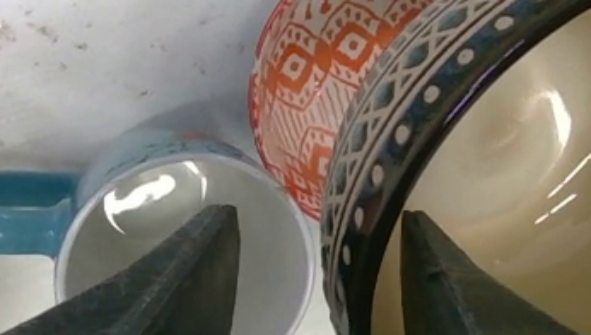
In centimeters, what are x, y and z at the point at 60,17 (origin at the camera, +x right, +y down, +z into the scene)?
(-9.5, -6.1, 30.4)

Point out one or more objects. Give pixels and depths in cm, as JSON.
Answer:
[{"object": "bowl", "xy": [581, 182], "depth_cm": 17.7}]

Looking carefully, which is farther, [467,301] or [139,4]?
[139,4]

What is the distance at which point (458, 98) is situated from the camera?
103 mm

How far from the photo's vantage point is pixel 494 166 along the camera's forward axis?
176 mm

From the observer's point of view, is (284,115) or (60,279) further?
(284,115)

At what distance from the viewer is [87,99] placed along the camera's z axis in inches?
12.41

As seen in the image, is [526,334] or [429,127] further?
[429,127]

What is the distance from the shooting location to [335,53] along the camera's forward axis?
10.17 inches

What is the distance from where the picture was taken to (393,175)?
108 millimetres

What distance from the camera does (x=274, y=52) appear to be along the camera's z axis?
0.892 ft

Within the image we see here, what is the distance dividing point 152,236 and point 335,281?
230mm

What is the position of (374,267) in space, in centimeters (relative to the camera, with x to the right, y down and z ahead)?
(1.2, 1.5, 11.4)

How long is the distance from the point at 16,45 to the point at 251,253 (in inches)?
5.00

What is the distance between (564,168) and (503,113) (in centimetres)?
2.2

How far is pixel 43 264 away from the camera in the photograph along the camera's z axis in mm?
327

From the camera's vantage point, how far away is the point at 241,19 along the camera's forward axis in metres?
0.326

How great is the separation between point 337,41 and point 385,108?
0.484 ft
